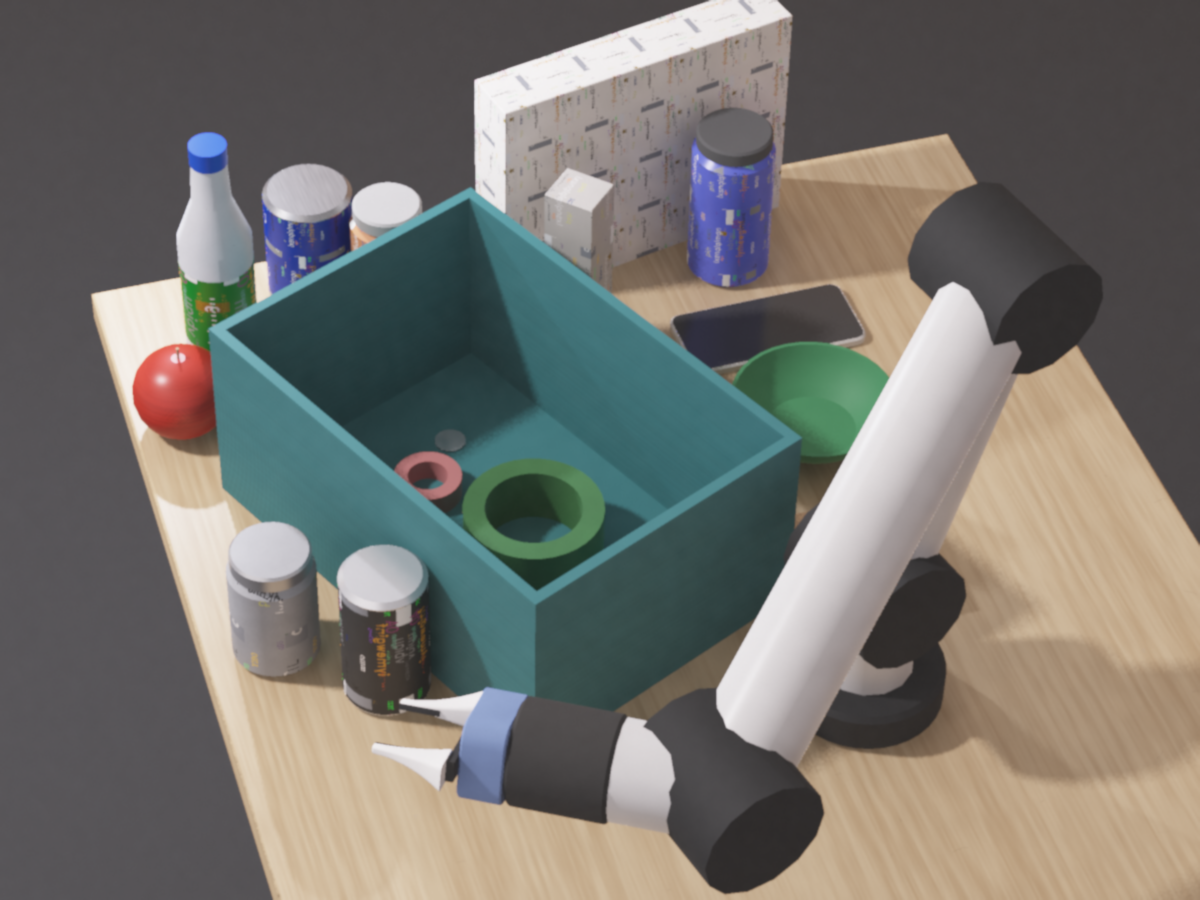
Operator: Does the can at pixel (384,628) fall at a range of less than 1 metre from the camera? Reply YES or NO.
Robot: NO
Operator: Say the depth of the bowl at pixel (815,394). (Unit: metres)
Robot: 2.76
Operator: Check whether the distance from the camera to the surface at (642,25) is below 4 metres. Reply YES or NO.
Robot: YES
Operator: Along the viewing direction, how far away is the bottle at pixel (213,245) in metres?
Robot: 2.66
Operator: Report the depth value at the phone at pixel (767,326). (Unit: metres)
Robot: 2.82
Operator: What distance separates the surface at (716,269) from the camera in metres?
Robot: 2.85
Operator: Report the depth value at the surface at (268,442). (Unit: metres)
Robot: 2.57
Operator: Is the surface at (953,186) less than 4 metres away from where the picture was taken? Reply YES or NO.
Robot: YES
